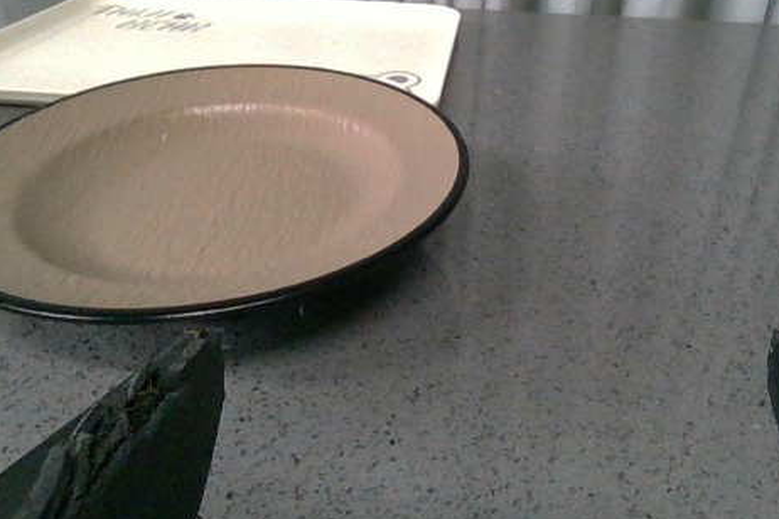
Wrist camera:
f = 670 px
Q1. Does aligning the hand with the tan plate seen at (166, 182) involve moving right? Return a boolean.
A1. False

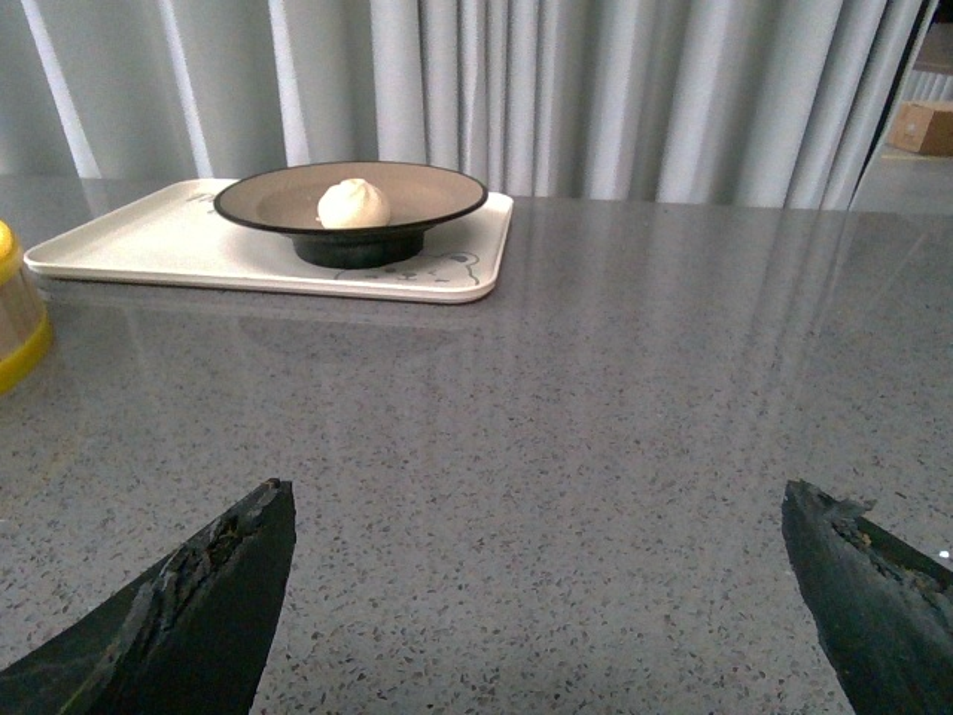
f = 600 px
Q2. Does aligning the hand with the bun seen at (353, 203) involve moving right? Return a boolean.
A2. False

